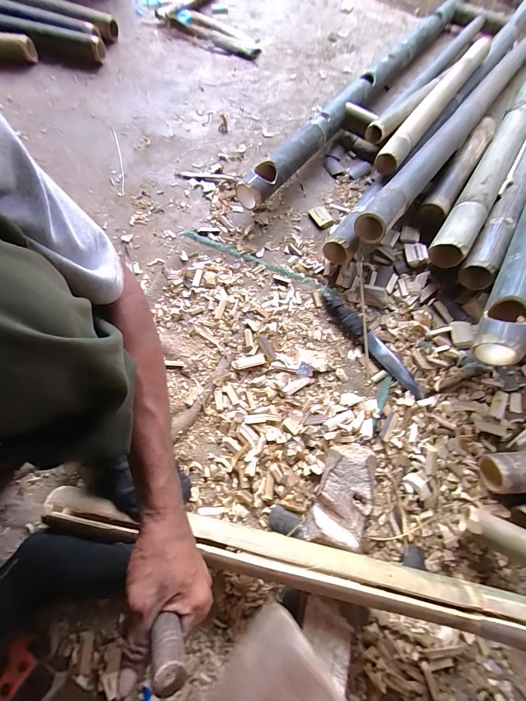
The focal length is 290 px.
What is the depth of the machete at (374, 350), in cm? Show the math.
Edge pixels: (321, 291), (422, 398)
Physical size ≈ 28.8 cm
Apparent size = √((422 − 321)² + (398 − 291)²) = 147 px
Distance = focal length × physical size ÷ apparent size = 290 × 28.8 ÷ 147 = 56.8 cm
